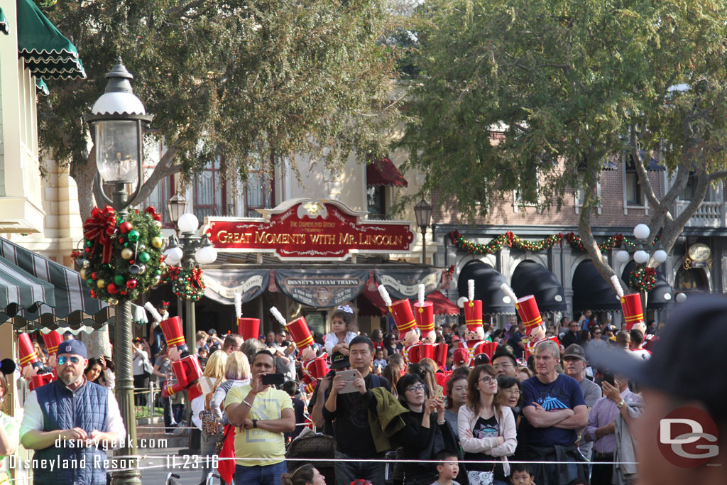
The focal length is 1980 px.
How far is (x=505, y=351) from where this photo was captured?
20.3 m

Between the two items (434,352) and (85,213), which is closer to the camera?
(434,352)

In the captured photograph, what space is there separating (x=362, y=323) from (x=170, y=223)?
27.4ft

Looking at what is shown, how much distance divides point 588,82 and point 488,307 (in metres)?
9.80

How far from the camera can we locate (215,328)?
5472cm

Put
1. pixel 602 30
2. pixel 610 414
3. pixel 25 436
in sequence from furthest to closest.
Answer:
1. pixel 602 30
2. pixel 610 414
3. pixel 25 436

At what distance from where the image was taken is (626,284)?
61656 millimetres

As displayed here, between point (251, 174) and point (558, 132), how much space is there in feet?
31.2

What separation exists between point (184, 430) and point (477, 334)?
9058 millimetres

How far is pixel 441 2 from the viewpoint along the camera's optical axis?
49.8m

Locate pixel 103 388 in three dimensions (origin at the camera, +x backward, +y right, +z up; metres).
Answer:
(-14.72, -1.93, -1.09)

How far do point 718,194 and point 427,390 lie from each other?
52.1 m

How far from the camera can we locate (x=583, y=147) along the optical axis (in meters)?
48.4

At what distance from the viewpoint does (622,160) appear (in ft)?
187

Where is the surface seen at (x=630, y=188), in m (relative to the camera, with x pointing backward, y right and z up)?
(-65.31, 8.78, 1.78)

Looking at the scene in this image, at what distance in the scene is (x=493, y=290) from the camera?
55.2 metres

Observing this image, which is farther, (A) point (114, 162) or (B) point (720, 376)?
(A) point (114, 162)

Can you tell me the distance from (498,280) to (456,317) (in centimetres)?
174

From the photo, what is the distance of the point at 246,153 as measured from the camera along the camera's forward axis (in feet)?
126

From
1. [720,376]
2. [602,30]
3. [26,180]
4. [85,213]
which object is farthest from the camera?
[602,30]

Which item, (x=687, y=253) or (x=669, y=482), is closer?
(x=669, y=482)

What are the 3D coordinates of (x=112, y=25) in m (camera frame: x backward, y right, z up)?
(-35.62, -4.51, 3.90)

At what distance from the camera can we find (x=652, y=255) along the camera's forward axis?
5056 centimetres
